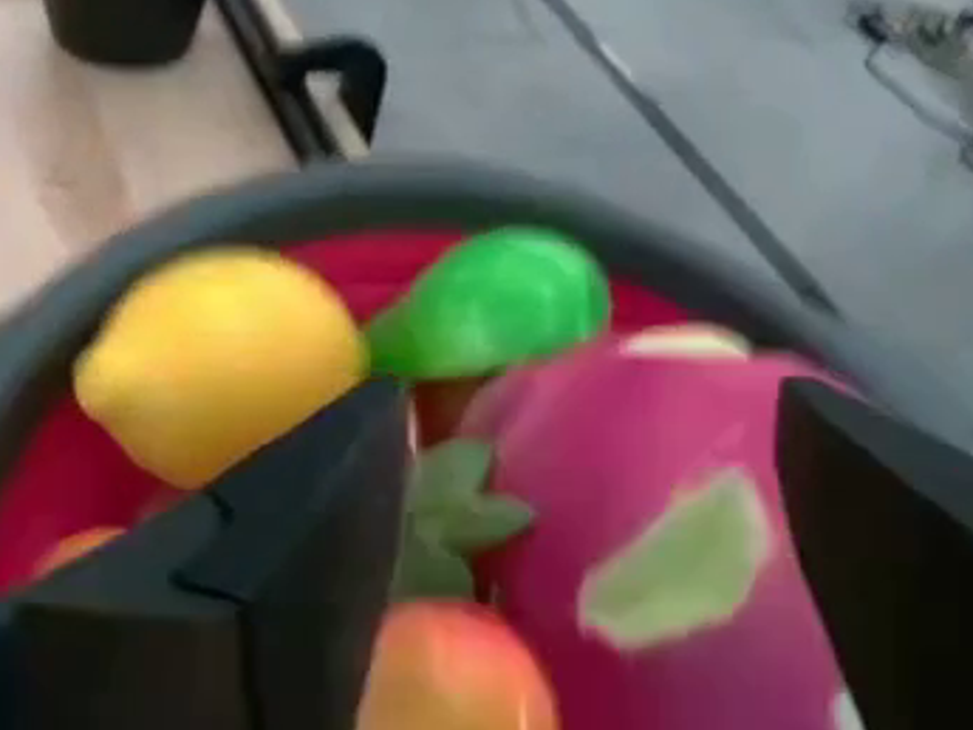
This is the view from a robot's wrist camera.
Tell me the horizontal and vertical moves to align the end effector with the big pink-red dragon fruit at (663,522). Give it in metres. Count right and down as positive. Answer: [0.011, 0.024]
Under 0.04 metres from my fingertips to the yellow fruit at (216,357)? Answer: No.
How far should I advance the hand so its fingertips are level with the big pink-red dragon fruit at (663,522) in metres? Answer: 0.012
